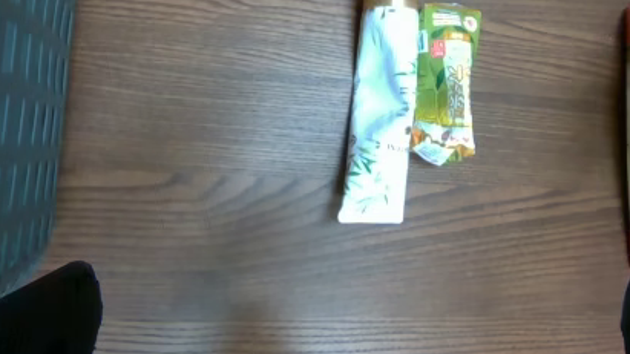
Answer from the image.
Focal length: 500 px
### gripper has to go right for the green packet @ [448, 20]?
yes

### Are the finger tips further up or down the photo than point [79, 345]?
up

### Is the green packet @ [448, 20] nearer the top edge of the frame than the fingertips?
yes

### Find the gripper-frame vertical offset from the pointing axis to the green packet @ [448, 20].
down: 1.8 inches

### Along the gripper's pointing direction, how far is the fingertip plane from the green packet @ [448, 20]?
13.9 inches

